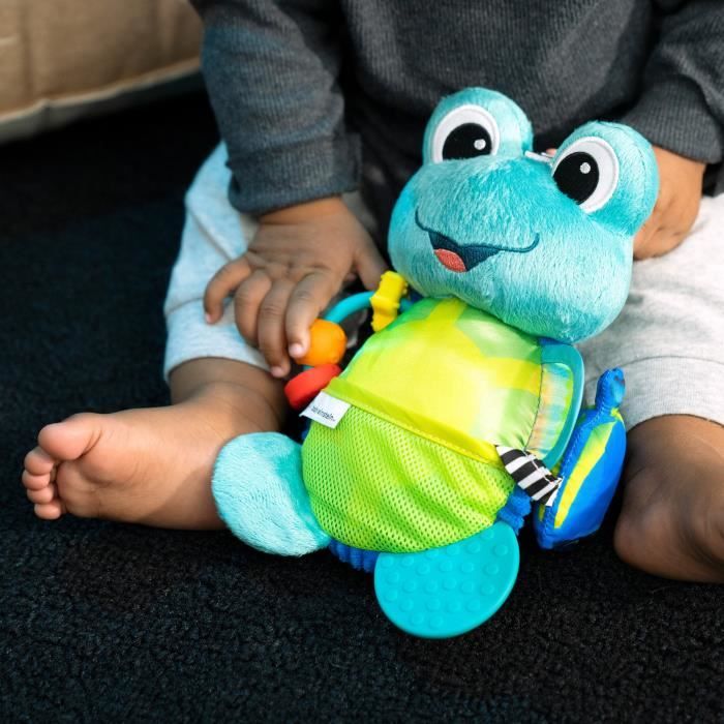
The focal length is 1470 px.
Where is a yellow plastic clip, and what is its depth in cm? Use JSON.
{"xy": [387, 299], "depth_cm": 71.5}
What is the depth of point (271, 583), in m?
0.683
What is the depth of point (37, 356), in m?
0.849
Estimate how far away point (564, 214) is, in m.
0.647
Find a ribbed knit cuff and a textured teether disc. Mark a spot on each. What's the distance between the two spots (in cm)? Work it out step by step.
Ribbed knit cuff: at (295, 175), depth ≈ 80.8 cm
Textured teether disc: at (449, 583), depth ≈ 64.1 cm
Offset across the image ≈ 21.4 cm
Depth offset = 80.8 − 64.1 = 16.7 cm
Distance = √(offset across the image² + depth offset²) = √(21.4² + 16.7²) = 27.1 cm
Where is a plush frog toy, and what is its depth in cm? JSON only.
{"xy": [465, 373], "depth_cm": 65.2}
